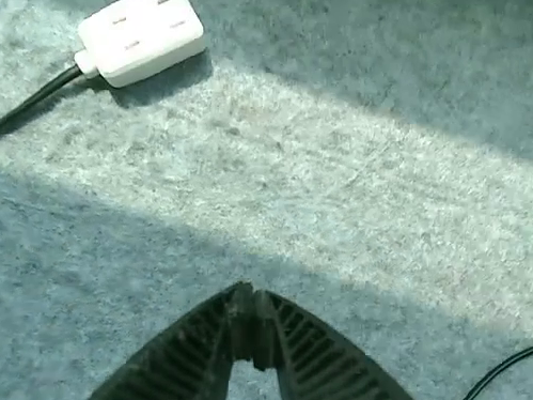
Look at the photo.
Prompt: Please report the distance between the lens and the socket at (x=142, y=29). A rough figure will do. Spell it out.
Response: twenty-one centimetres

Prompt: How much length does the socket at (x=142, y=29) have? A rough figure will do. Spell it out.
Response: six centimetres

